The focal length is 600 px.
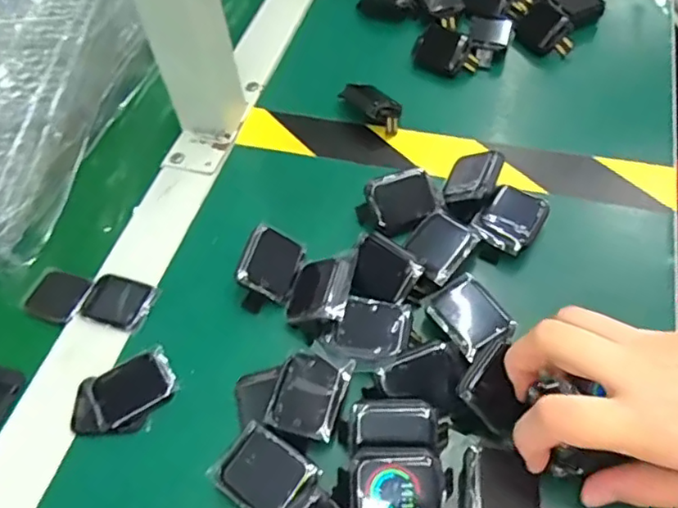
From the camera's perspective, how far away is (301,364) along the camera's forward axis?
1.035 ft

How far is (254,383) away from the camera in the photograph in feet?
1.075

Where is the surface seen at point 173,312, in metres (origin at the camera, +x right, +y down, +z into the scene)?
(-0.099, 0.035, 0.358)

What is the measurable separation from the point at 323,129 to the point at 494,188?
0.140m

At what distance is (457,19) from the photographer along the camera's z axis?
0.493 m

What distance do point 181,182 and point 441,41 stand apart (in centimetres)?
22.3

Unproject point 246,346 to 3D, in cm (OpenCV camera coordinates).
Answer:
(-5.3, 5.3, 34.2)

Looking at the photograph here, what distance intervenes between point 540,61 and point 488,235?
200mm

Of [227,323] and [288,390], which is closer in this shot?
[288,390]

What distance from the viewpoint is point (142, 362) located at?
337mm

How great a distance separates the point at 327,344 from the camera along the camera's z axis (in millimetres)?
324

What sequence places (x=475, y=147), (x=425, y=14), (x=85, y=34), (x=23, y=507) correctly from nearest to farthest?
(x=23, y=507)
(x=85, y=34)
(x=475, y=147)
(x=425, y=14)

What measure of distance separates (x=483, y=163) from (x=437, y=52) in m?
0.121

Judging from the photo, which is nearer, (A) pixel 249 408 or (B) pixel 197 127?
(A) pixel 249 408

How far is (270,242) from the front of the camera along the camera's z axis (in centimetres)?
36.3

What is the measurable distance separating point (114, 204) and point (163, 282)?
0.593 ft

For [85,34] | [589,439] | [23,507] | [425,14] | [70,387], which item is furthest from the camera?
[425,14]

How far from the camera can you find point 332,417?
30.2 centimetres

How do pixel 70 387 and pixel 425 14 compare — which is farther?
pixel 425 14

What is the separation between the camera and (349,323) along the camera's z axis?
327mm

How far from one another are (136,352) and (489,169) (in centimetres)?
24.0

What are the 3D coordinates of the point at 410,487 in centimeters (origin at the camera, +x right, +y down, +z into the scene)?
(3.3, 10.8, 27.8)

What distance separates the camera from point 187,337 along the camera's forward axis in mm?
348
